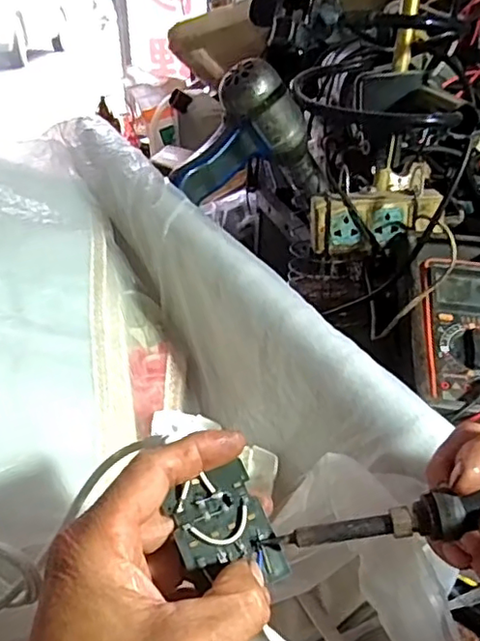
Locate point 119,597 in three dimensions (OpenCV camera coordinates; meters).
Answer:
(-0.044, 0.100, 0.213)

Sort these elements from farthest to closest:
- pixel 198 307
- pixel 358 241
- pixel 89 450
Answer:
pixel 358 241
pixel 198 307
pixel 89 450

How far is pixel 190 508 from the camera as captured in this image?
0.26 m

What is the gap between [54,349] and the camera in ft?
1.37

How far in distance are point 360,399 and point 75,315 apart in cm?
22.7

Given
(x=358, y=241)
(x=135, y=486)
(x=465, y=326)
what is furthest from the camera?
(x=358, y=241)

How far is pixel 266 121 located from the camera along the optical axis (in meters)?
0.56

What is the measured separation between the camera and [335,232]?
597mm

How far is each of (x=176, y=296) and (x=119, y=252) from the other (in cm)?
8.0

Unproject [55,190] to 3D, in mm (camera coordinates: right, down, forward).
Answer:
(-172, -120, 572)

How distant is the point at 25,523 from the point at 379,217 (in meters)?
0.43

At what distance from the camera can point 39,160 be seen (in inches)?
23.87

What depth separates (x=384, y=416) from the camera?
345 millimetres

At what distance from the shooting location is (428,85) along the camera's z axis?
1.835 feet

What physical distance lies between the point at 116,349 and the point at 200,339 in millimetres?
64

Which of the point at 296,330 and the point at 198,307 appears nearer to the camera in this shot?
the point at 296,330

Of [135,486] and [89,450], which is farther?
[89,450]

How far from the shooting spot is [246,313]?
16.92 inches

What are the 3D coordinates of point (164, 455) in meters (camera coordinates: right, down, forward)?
(-0.032, 0.058, 0.252)

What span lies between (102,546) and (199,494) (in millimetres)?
56

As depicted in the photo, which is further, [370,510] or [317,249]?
[317,249]

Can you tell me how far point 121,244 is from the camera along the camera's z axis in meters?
0.55

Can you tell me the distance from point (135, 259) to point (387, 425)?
0.986 feet
